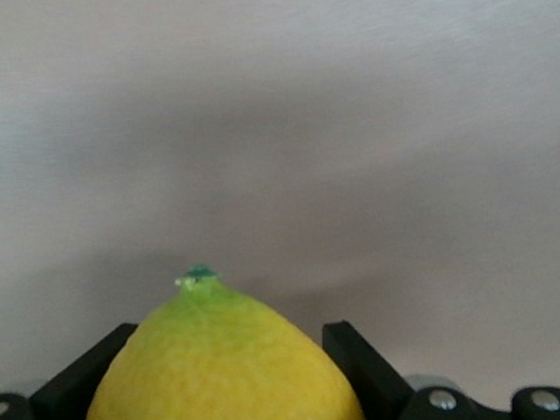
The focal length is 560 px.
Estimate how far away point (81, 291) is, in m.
0.214
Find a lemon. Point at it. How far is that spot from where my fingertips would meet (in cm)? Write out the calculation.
Where the fingertips would meet: pixel (237, 332), depth ≈ 16.4 cm
Lemon: pixel (218, 387), depth ≈ 10.7 cm
Ahead = object depth − fingertip depth = 10.7 − 16.4 = -5.7 cm
Right of the fingertips ≈ 0.0 cm
Down from the fingertips ≈ -1.0 cm
Straight-line distance = √(ahead² + right² + down²) = √((-5.7)² + 0.0² + (-1.0)²) = 5.8 cm
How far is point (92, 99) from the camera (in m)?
0.202
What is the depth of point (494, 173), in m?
0.191
